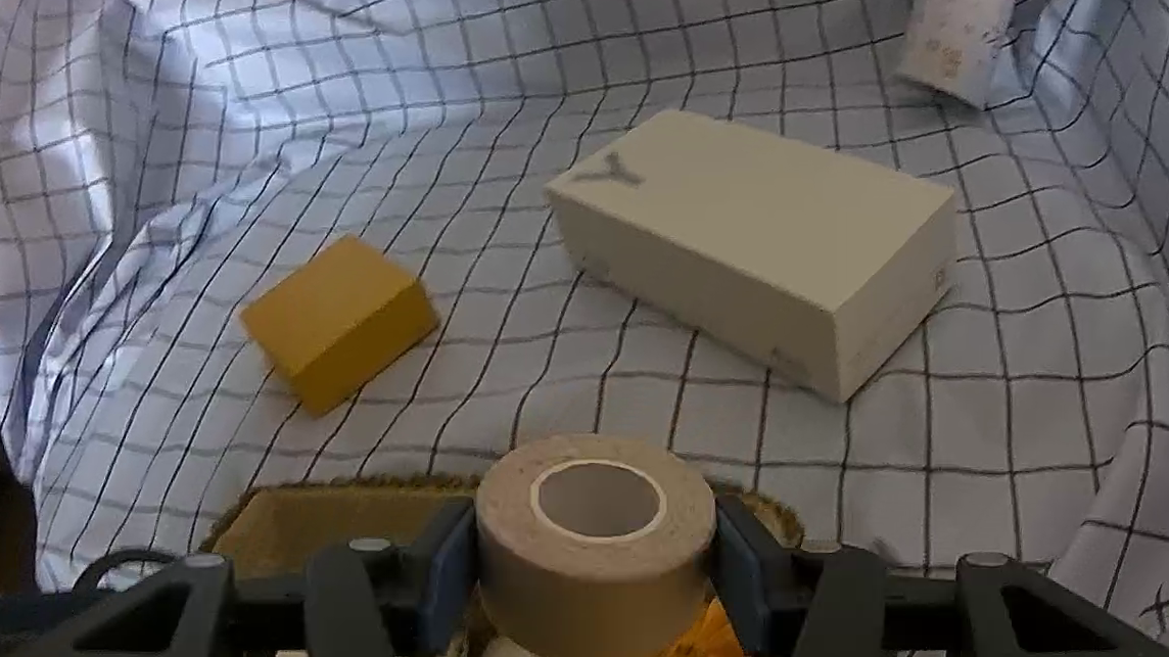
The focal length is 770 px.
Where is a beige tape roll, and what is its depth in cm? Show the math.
Location: (553, 541)
Edges: (480, 554), (708, 544)
Span in the image = √((708 − 480)² + (554 − 544)²) = 228 px
Real span ≈ 3.7 cm
Depth = focal length × real span / span in the image = 770 × 3.7 / 228 = 12.5 cm
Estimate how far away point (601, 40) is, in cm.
55.8
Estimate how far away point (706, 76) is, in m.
0.549
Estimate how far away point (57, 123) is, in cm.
45.9
